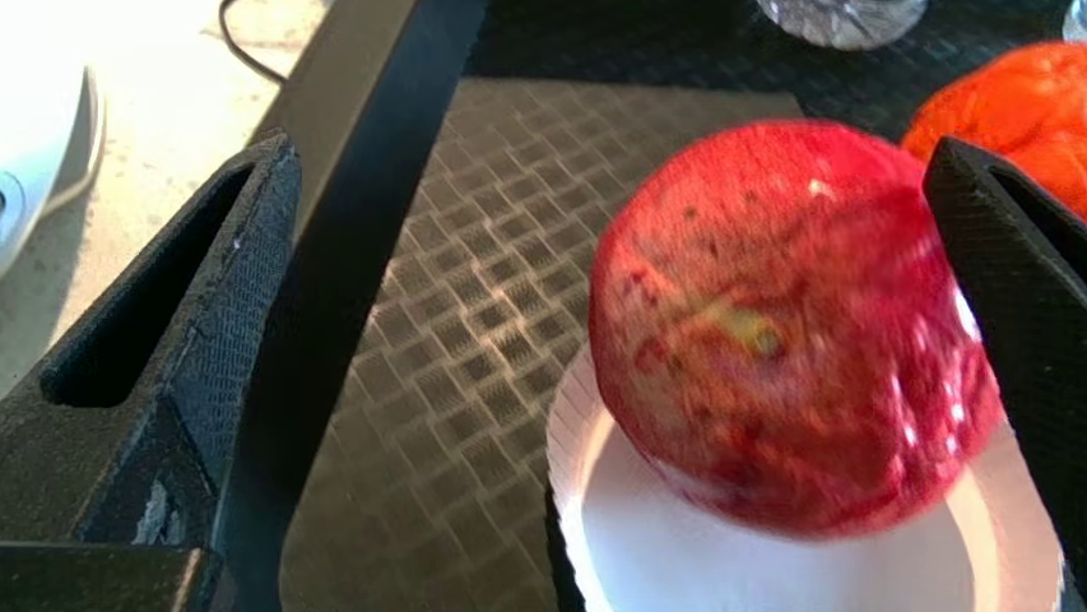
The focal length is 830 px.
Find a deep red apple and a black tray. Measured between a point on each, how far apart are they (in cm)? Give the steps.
Deep red apple: at (793, 364), depth ≈ 12.5 cm
Black tray: at (549, 41), depth ≈ 29.0 cm
Gap in the image plane ≈ 8.6 cm
Depth gap = 29.0 − 12.5 = 16.5 cm
Total distance = √(gap in the image plane² + depth gap²) = √(8.6² + 16.5²) = 18.6 cm
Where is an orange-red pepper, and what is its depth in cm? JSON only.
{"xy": [1064, 109], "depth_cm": 17.9}
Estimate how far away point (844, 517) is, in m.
0.13
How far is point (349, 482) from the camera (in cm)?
17.8
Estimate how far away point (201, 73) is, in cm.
27.4
